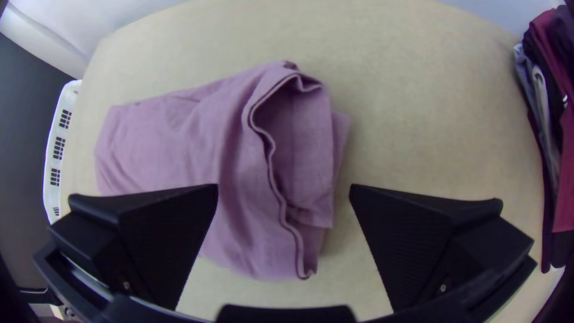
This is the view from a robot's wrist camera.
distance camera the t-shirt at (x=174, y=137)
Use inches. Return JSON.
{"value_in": 6}
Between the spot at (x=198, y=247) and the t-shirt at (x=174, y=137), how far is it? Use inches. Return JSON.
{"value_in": 4}
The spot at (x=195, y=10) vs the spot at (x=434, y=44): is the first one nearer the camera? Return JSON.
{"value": false}
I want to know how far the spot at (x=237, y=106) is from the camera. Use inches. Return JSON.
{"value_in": 5}
